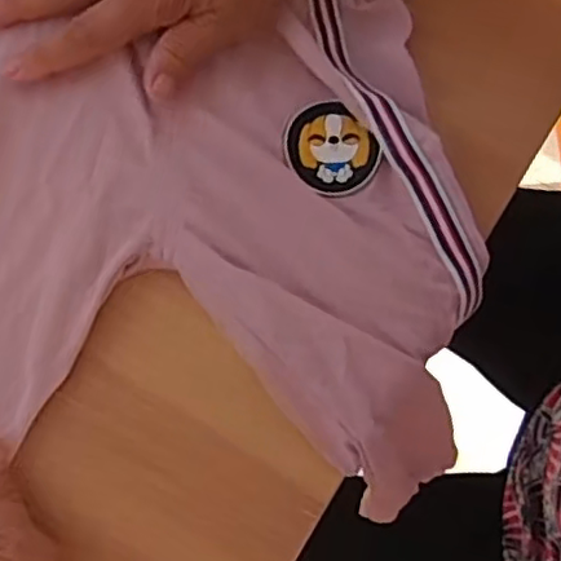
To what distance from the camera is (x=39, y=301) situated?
1.263ft

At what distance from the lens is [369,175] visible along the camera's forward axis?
0.383 metres

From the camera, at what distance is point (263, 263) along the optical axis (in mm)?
372

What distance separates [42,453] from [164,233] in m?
0.114

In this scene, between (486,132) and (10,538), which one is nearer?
(10,538)

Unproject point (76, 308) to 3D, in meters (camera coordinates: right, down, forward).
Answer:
(-0.095, 0.013, 0.381)

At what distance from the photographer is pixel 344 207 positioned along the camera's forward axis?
14.86 inches

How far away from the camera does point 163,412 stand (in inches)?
14.78

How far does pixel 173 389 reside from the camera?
378 millimetres

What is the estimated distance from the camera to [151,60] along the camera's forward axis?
381 mm

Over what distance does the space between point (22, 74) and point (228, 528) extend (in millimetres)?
241

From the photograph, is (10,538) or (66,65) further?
(66,65)

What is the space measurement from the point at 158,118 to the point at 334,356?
0.143 meters

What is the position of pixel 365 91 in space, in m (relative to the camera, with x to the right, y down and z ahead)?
(0.041, -0.092, 0.375)

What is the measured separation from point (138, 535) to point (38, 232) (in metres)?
0.150

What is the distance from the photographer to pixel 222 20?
1.220 ft

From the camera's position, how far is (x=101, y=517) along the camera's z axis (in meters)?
0.369

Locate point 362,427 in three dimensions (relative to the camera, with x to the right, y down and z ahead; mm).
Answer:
(38, 67, 361)

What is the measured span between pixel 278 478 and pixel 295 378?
0.155ft

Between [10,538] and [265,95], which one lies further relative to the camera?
[265,95]

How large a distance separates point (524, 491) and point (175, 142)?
33.0 cm
